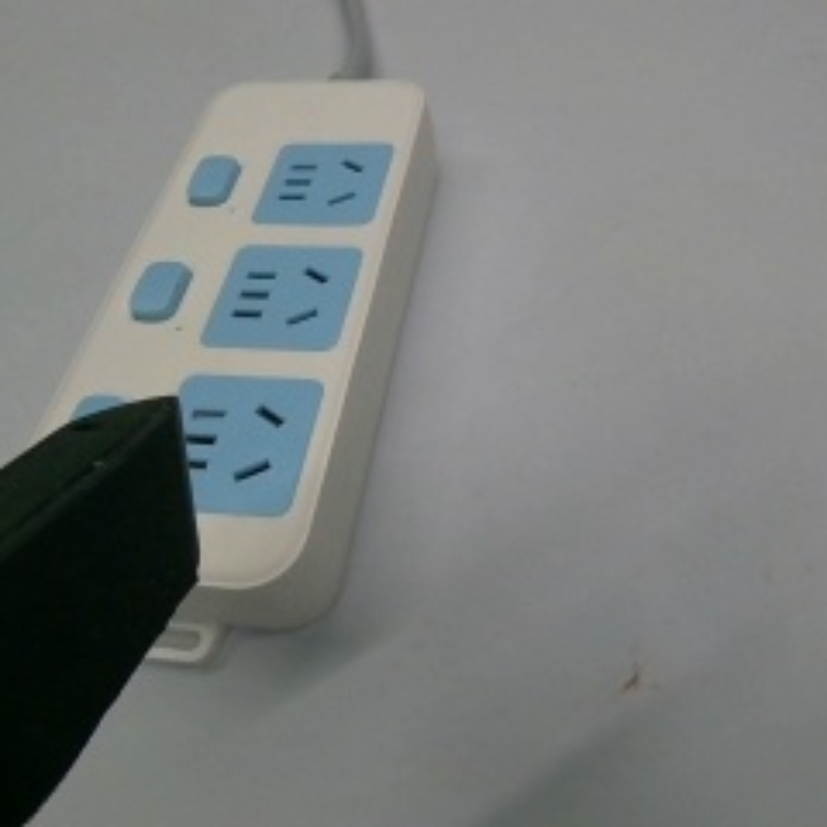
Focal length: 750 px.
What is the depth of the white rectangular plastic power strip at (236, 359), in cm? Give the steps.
Real size: about 7.3 cm
Edges: (95, 327), (384, 394)
Size in pixels = sqrt((384 - 95)^2 + (394 - 327)^2) = 297 px
Depth = focal length * real size / size in pixels = 750 * 7.3 / 297 = 18.4 cm
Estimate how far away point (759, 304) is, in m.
0.210
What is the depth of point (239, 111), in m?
0.229
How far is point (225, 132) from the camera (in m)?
0.224
